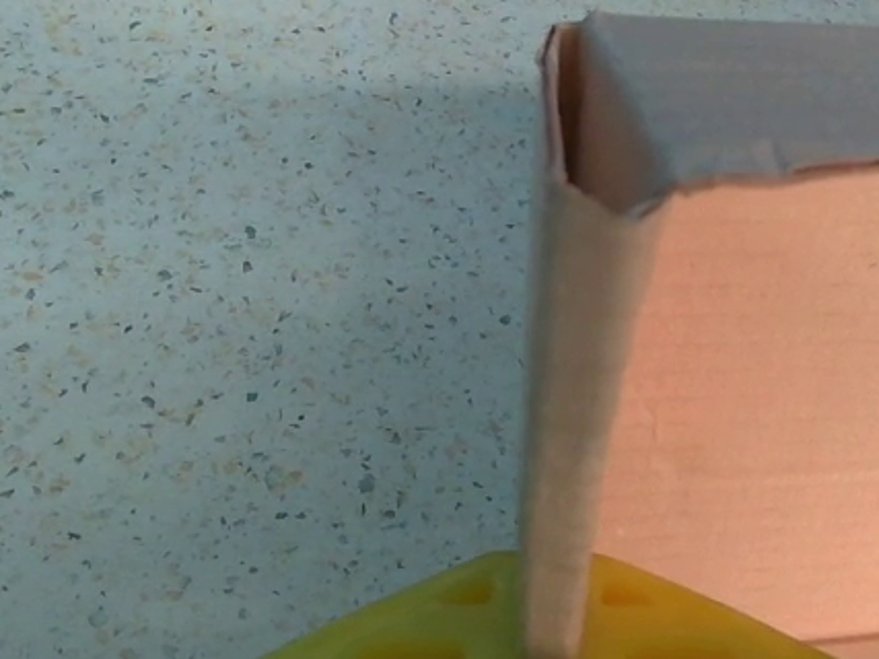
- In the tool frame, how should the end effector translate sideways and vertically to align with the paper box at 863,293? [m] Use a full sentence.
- The in-plane displacement from the gripper axis to the paper box at 863,293 amounts to 0.040 m right and 0.027 m up.
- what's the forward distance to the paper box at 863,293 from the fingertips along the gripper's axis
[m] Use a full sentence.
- The approach depth from the fingertips to the paper box at 863,293 is about 0.026 m.
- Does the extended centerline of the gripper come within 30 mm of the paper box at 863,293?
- Nope.
